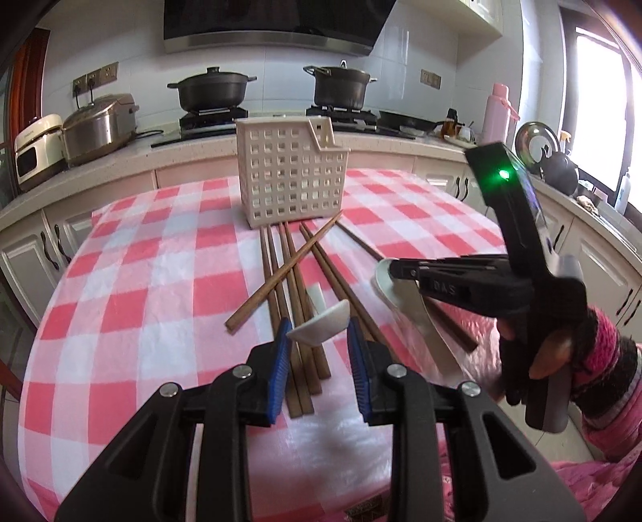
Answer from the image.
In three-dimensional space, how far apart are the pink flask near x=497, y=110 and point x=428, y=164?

~58.5 centimetres

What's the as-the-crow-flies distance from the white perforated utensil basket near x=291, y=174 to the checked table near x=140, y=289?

~23.5 centimetres

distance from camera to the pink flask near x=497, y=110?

~75.7 centimetres

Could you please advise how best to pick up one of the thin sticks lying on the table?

Grip it gently around its middle

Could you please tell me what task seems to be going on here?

Sorting utensils into a basket

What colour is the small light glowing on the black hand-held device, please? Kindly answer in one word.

Green

